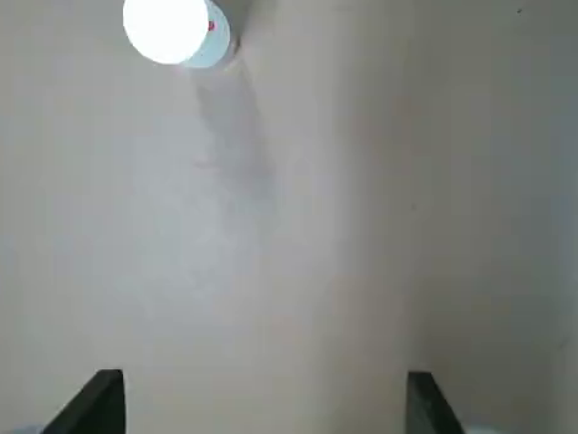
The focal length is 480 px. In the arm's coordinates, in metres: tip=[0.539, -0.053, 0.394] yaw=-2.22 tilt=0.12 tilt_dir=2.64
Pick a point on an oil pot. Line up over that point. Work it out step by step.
Oil pot: pixel (169, 19)
Going straight down, the gripper lands at: (286, 180)
Gap right in the image ≈ -0.075 m
Gap up in the image ≈ 0.142 m
Image right, in the arm's axes = (cos(yaw), sin(yaw)) = (cos(-2.22), sin(-2.22)) = (-0.605, -0.797)
Image up, in the arm's axes = (-sin(yaw), cos(yaw)) = (0.797, -0.605)
Move = gap right × image right + gap up × image up = -0.075 × (-0.605, -0.797) + 0.142 × (0.797, -0.605) = (0.159, -0.026) m
New position = tip + move = (0.539, -0.053) + (0.159, -0.026) = (0.698, -0.079) m
Distance to move = √(0.159² + (-0.026)²) = 0.161 m
Lined up before the move (within 0.02 m)? 0.161 ≥ 0.02, so no
